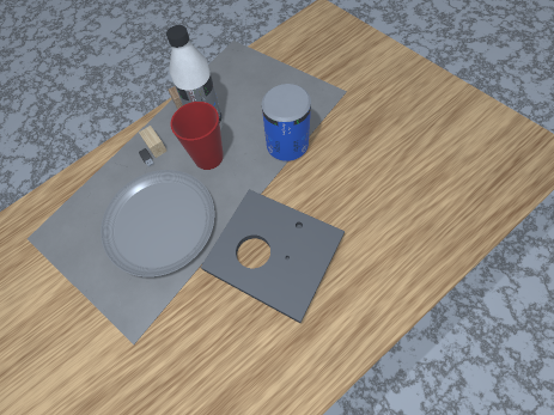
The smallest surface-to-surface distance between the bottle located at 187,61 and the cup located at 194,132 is 9 millimetres.
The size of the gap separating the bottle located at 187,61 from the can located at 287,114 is 93 millimetres.
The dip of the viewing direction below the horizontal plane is 64 degrees.
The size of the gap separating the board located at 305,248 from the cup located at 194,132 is 80 millimetres.
